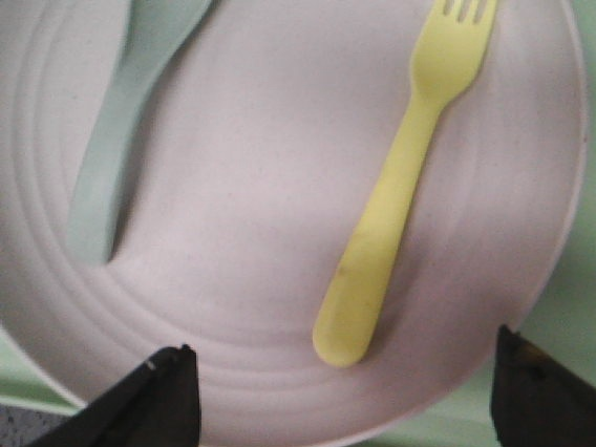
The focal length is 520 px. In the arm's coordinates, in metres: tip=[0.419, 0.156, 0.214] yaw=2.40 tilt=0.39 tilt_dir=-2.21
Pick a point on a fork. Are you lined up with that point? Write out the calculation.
Fork: at (448, 52)
Where the gripper would land: (352, 330)
Offset right in the picture: about 0.038 m
Offset up in the picture: about 0.103 m
Picture right, in the arm's axes = (cos(yaw), sin(yaw)) = (cos(2.40), sin(2.40)) = (-0.737, 0.675)
Picture up, in the arm's axes = (-sin(yaw), cos(yaw)) = (-0.675, -0.737)
Move = offset right * picture right + offset up * picture up = 0.038 * (-0.737, 0.675) + 0.103 * (-0.675, -0.737) = (-0.098, -0.050) m
New position = tip + move = (0.419, 0.156) + (-0.098, -0.050) = (0.321, 0.106) m
Distance to move = sqrt((-0.098)^2 + (-0.050)^2) = 0.110 m
Lined up (within 0.02 m)? 0.110 >= 0.02, so no
